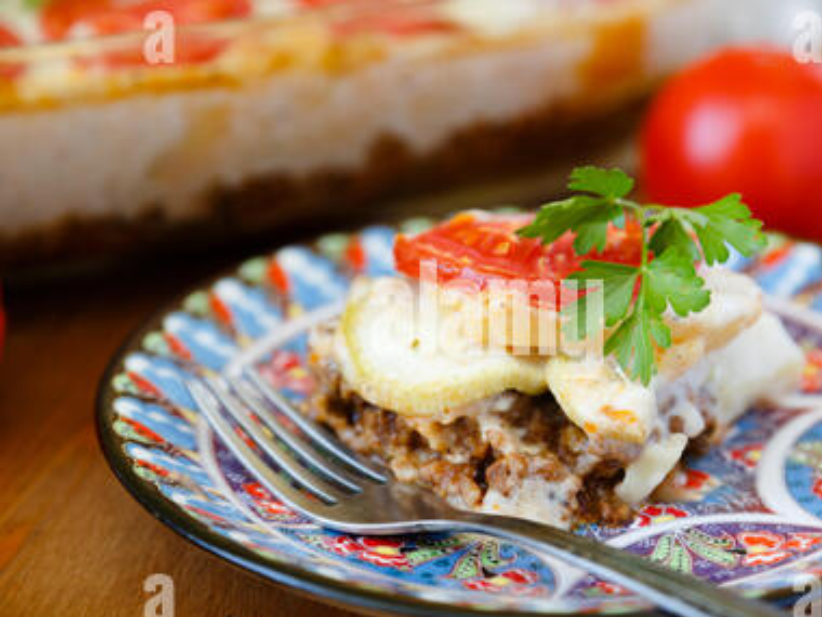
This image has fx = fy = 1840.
Q1. Between the moussaka slice @ (528,382) and the red tomato @ (773,143), what's the distance in centimeters?
A1. 18.5 centimeters

Q2. What depth does the camera see the red tomato @ (773,143) at in centimeters?
A2. 54.8 centimeters

Q3. Work out how far the metal fork @ (420,509) is from the camera's viewpoint. (in centimeters)
A3. 38.0 centimeters

Q4. camera to the moussaka slice @ (528,382) distance pls
(in centimeters)
A4. 39.3 centimeters

Q5. how much deeper in the frame is pixel (351,128) than the parsley sprig @ (656,265)
(in centimeters)
A5. 14.3 centimeters

Q6. Compared with pixel (695,414), is pixel (740,9) closer to the camera?
A6. no

Q7. Which is the more faraway one, pixel (22,195) or the tomato slice @ (505,250)?
A7. pixel (22,195)

